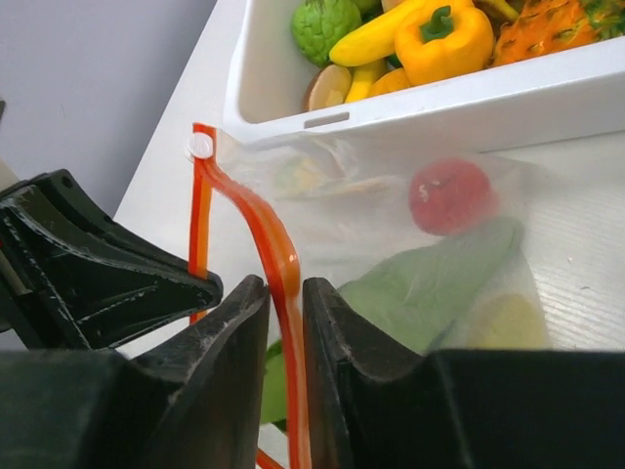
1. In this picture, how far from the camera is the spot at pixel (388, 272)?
about 413 millimetres
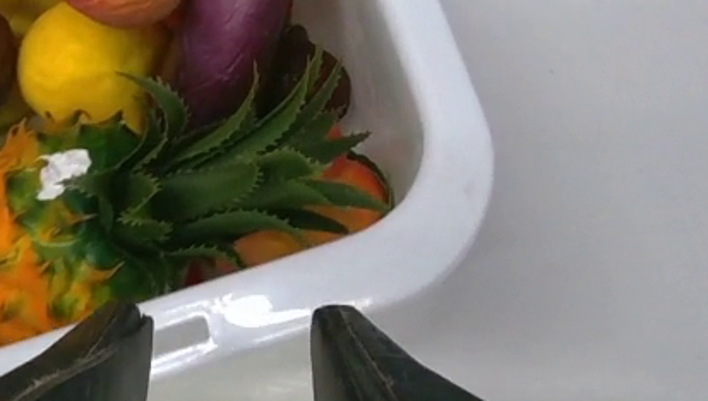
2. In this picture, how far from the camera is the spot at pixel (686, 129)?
about 360 millimetres
